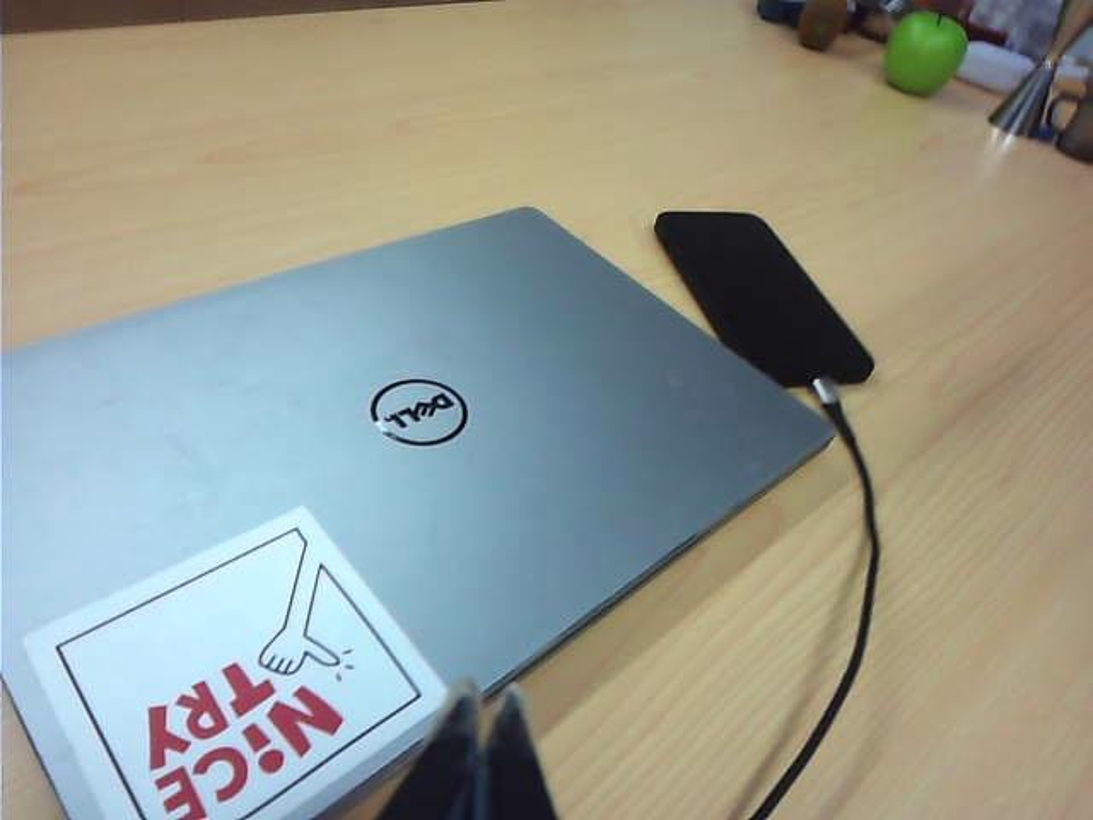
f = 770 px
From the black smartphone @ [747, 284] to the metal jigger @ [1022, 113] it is 53.7 cm.
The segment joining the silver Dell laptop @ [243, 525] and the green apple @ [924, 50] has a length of 82.6 cm.
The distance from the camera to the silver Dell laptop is 27.0 cm.
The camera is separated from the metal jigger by 79.6 cm.
